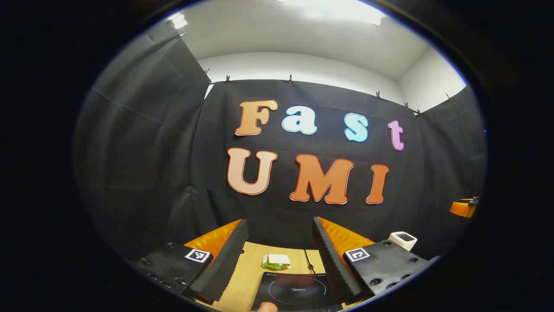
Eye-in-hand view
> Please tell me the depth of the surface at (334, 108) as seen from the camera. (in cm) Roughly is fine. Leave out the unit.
85
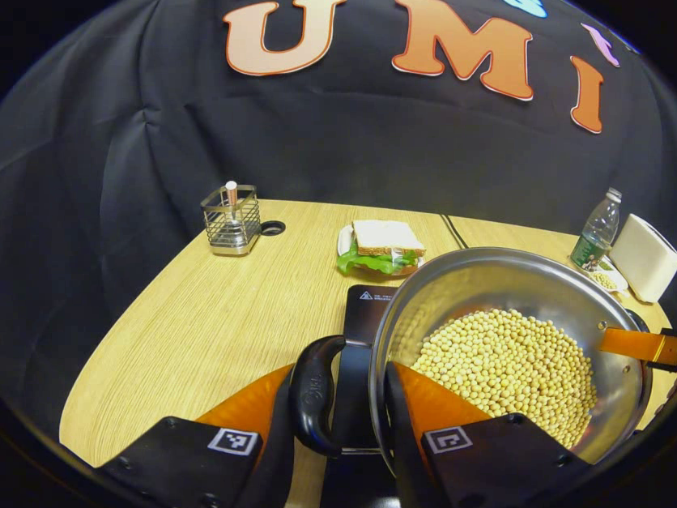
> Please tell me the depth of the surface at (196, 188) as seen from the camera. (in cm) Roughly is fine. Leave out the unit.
64
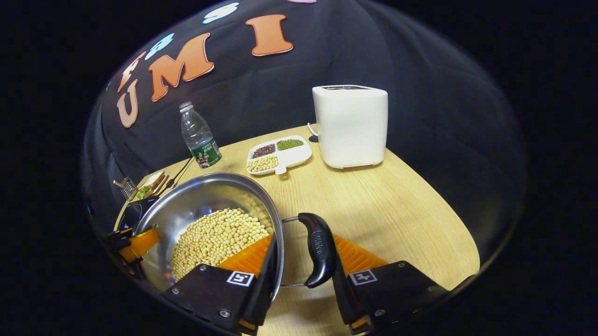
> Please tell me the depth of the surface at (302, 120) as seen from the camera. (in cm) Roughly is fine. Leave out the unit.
58
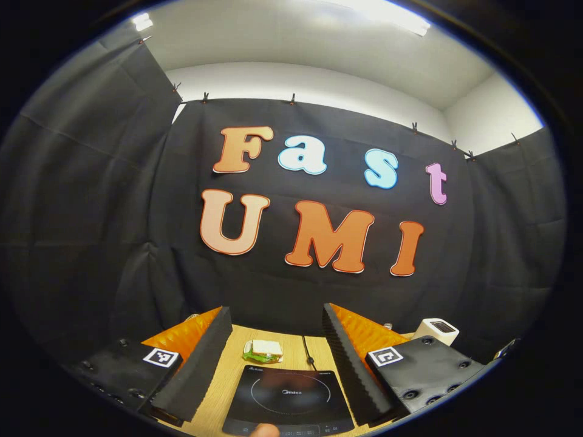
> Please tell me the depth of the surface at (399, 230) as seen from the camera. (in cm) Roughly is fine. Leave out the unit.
80
